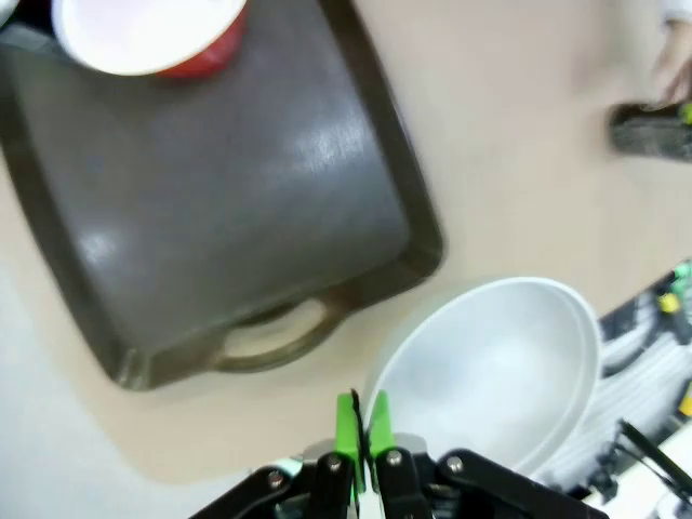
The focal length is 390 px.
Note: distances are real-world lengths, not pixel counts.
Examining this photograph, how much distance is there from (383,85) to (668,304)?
61.4cm

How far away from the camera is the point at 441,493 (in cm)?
9.1

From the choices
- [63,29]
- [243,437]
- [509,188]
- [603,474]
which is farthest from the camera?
[603,474]

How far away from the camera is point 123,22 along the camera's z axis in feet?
0.450

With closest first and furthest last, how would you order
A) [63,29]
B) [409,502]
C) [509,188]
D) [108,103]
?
1. [409,502]
2. [63,29]
3. [108,103]
4. [509,188]

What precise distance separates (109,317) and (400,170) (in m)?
0.255

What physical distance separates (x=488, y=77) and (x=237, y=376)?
1.034 feet

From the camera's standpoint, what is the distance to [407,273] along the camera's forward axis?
0.935 feet

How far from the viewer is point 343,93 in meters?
0.257

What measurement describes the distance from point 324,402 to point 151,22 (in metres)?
0.304

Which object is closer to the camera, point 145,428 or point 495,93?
point 495,93

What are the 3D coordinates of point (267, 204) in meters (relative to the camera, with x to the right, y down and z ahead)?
(-0.055, -0.043, 0.272)

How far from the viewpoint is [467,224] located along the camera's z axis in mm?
300

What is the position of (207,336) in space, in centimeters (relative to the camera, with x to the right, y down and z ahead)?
(-10.9, 5.6, 29.3)

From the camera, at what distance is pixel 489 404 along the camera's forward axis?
0.176 m

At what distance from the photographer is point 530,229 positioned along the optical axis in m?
0.309

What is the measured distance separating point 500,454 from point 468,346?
6.3 centimetres

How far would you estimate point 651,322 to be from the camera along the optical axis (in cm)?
55.1

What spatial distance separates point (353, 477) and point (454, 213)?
23.2 cm

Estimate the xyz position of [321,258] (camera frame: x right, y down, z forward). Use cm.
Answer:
(-1.8, -0.5, 28.9)

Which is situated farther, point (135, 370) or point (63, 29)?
point (135, 370)

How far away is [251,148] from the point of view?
259 mm

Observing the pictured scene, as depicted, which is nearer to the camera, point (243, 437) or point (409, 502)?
point (409, 502)
